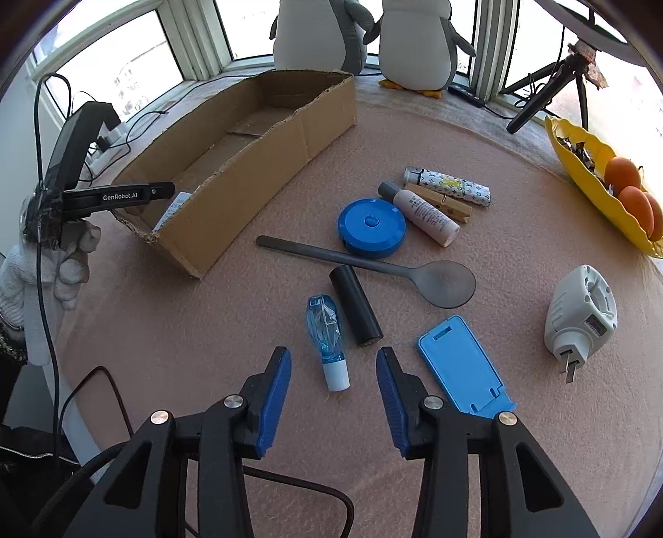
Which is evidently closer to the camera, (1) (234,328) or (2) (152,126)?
(1) (234,328)

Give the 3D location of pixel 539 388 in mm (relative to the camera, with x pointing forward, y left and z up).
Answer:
(124, -143, -70)

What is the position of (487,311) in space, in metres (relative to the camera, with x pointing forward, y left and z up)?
(0.153, -0.107, -0.016)

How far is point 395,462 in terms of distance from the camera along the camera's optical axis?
0.121m

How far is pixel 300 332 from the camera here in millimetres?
161

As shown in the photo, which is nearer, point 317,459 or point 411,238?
point 317,459

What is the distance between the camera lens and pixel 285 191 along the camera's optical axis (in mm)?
216

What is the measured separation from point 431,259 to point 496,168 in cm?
15.5

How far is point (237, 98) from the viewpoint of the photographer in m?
0.257

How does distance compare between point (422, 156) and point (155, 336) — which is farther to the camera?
point (422, 156)

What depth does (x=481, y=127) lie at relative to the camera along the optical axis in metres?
0.249

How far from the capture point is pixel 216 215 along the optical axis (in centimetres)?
16.4

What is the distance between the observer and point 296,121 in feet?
0.570

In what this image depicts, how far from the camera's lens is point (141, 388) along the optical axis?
15.2cm

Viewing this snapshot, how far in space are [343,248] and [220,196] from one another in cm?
9.6

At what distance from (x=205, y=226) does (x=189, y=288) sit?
0.056 meters

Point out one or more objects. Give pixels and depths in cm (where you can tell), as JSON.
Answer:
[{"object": "tripod", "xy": [539, 95]}, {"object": "yellow fruit bowl", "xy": [588, 173]}, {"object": "pink bottle", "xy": [423, 213], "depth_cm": 17.0}, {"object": "patterned tube", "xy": [447, 186], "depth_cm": 19.0}, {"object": "small blue bottle", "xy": [325, 331], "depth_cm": 13.6}, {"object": "blue phone stand", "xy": [459, 368], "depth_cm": 13.7}]

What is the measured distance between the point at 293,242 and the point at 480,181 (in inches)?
7.37
